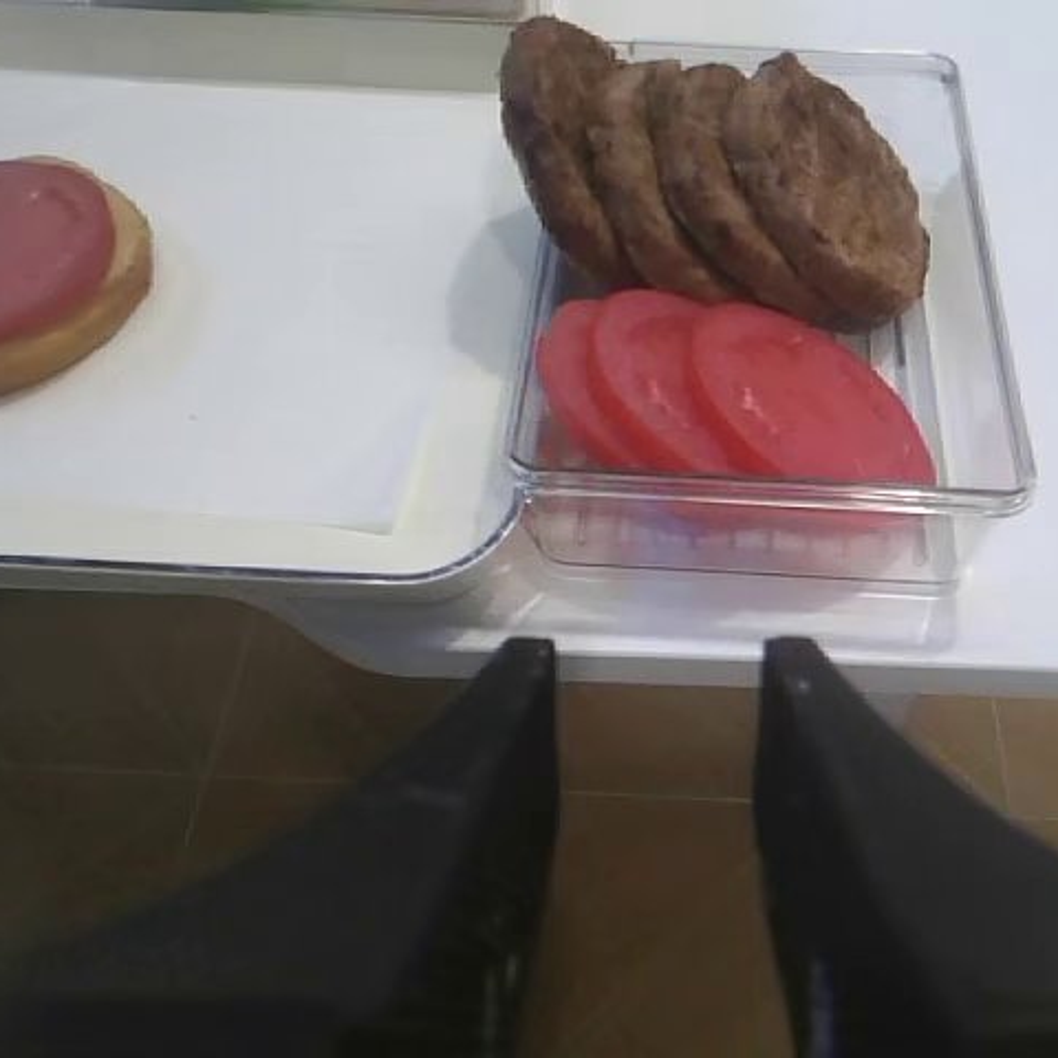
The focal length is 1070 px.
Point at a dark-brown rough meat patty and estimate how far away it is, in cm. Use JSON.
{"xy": [829, 192], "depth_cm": 34.3}
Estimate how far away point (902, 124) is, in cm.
39.3
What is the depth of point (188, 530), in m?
0.306
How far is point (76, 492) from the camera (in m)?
0.317
